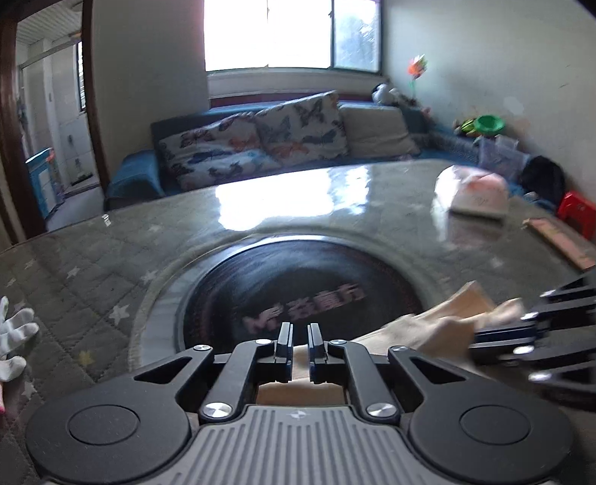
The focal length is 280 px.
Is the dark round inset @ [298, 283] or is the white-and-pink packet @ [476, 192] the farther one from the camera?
The white-and-pink packet is further.

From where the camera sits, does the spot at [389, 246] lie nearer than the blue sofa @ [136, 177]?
yes

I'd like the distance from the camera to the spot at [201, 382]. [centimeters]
7.7 cm or so.

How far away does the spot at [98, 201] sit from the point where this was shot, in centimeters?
The spot at [98, 201] sits about 228.3 cm away.

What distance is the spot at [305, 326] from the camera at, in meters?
Estimated at 0.228 m.

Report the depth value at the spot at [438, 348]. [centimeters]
Somewhere near 17.8 cm.

